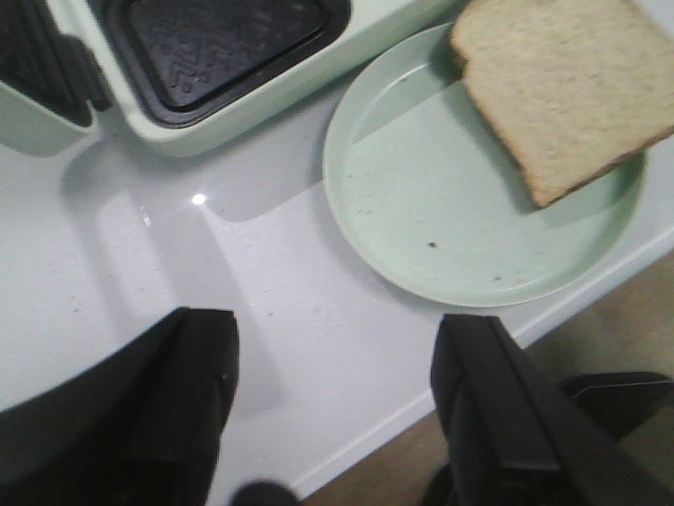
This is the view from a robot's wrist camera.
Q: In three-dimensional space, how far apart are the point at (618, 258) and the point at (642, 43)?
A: about 12.4 centimetres
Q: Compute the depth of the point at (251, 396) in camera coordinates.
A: about 30.6 centimetres
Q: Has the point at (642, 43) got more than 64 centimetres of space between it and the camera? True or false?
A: false
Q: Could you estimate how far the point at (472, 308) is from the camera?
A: about 30.6 centimetres
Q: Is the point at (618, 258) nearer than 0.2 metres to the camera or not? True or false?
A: false
